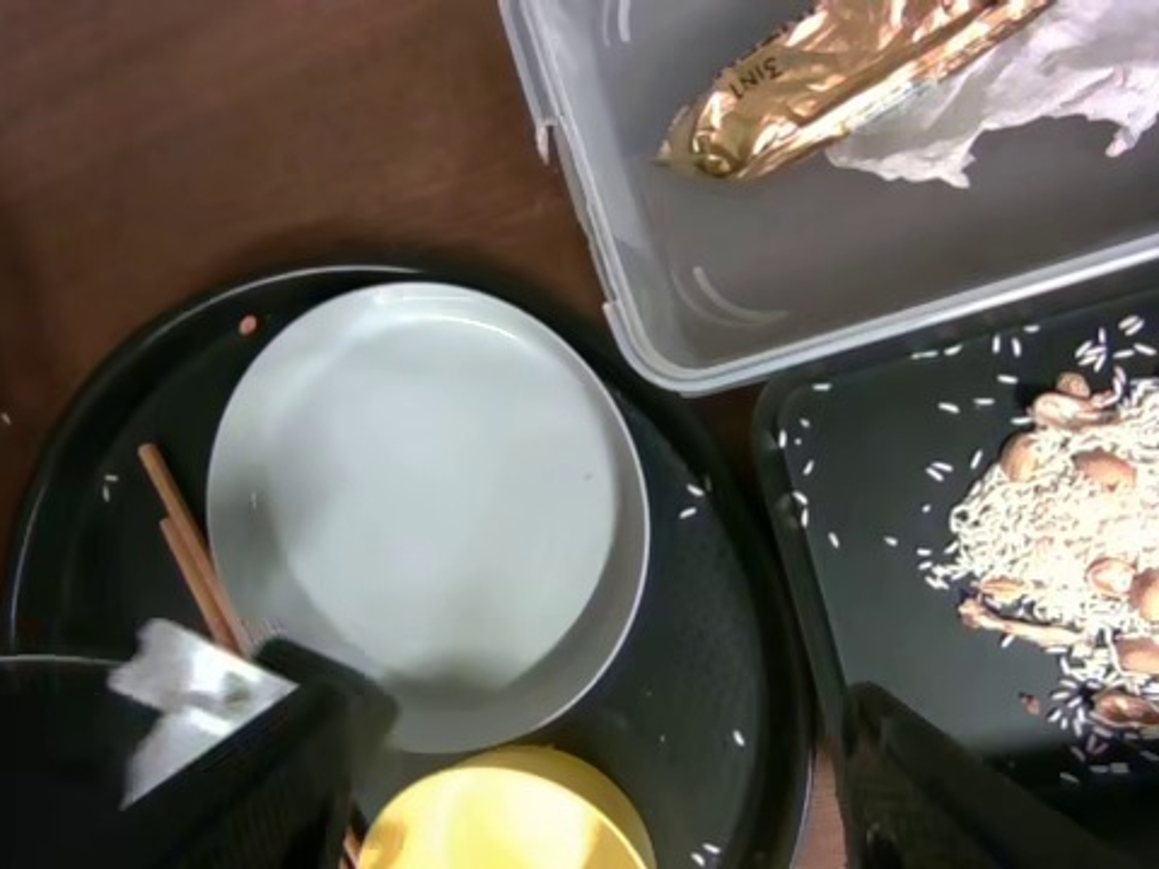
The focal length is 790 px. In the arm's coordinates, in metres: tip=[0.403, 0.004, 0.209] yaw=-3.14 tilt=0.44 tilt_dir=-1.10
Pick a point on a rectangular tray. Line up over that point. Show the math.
Rectangular tray: at (781, 269)
Where the gripper would land: (705, 504)
Gap right in the image ≈ 0.026 m
Gap up in the image ≈ 0.088 m
Image right, in the arm's axes = (cos(yaw), sin(yaw)) = (cos(-3.14), sin(-3.14)) = (-1.000, -0.002)
Image up, in the arm's axes = (-sin(yaw), cos(yaw)) = (0.002, -1.000)
Move = gap right × image right + gap up × image up = 0.026 × (-1.000, -0.002) + 0.088 × (0.002, -1.000) = (-0.026, -0.088) m
New position = tip + move = (0.403, 0.004) + (-0.026, -0.088) = (0.377, -0.084) m
Distance to move = √((-0.026)² + (-0.088)²) = 0.092 m
Lined up to begin with (within 0.02 m)? 0.092 ≥ 0.02, so no
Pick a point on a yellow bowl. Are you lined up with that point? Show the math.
Yellow bowl: at (517, 809)
Where the gripper would land: (705, 504)
Gap right in the image ≈ -0.075 m
Gap up in the image ≈ -0.131 m
Image right, in the arm's axes = (cos(yaw), sin(yaw)) = (cos(-3.14), sin(-3.14)) = (-1.000, -0.002)
Image up, in the arm's axes = (-sin(yaw), cos(yaw)) = (0.002, -1.000)
Move = gap right × image right + gap up × image up = -0.075 × (-1.000, -0.002) + (-0.131) × (0.002, -1.000) = (0.075, 0.131) m
New position = tip + move = (0.403, 0.004) + (0.075, 0.131) = (0.478, 0.135) m
Distance to move = √(0.075² + 0.131²) = 0.151 m
Lined up (within 0.02 m)? 0.151 ≥ 0.02, so no
